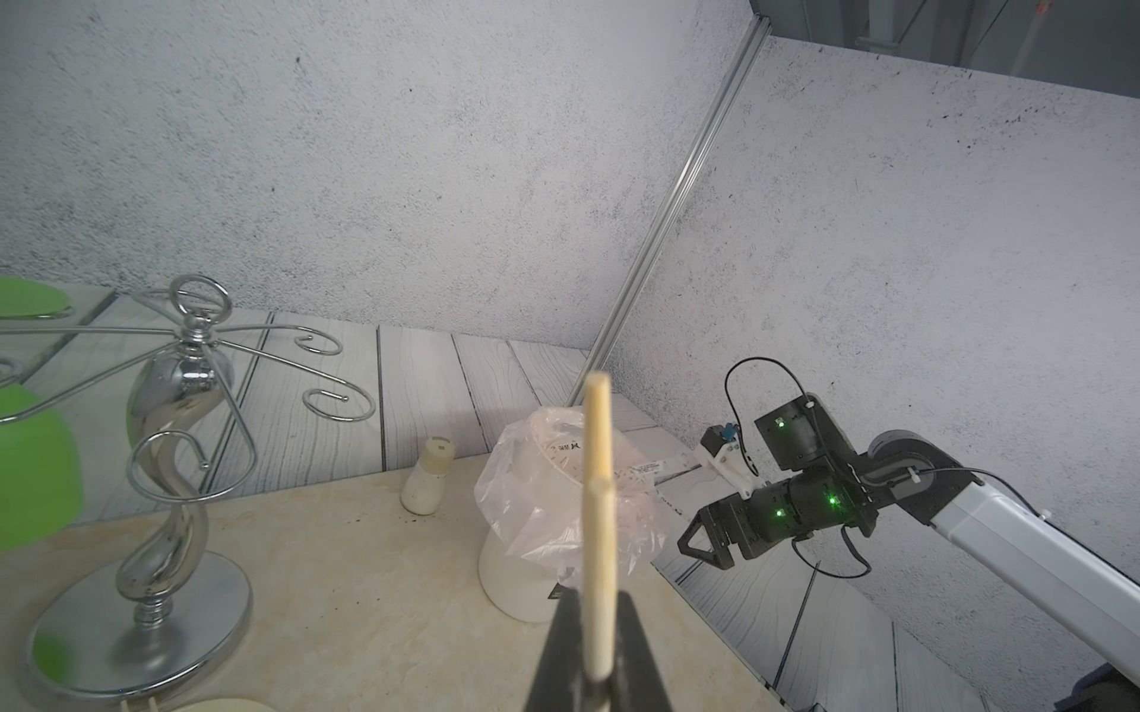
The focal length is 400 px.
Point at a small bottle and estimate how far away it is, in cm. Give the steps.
Location: (421, 495)
Opposite edges: (415, 513), (440, 437)
Size in pixels = sqrt((440 - 415)**2 + (513 - 437)**2) = 80 px
Actual size ~ 12.1 cm
Depth = focal length * actual size / size in pixels = 400 * 12.1 / 80 = 60.5 cm
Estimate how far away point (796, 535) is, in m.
0.420
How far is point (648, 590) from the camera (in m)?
0.736
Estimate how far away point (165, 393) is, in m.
0.282
